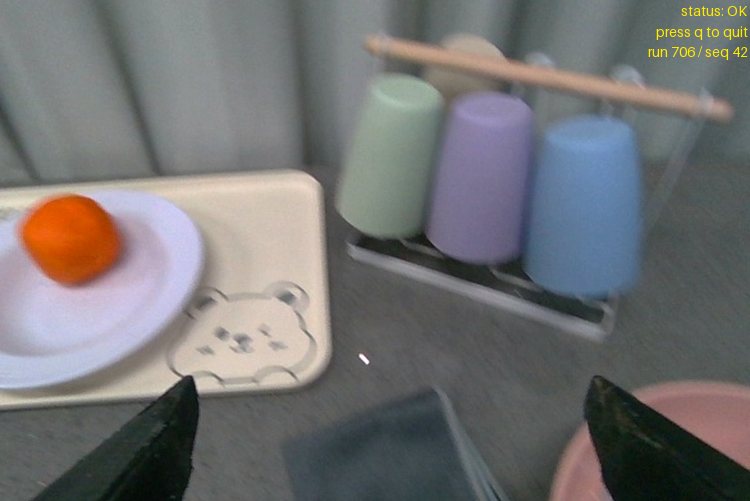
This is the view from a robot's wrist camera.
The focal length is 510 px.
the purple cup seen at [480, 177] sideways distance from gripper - right 8.8 centimetres
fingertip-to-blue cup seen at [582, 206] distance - 28.0 centimetres
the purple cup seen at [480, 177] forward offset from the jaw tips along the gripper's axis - 26.4 centimetres
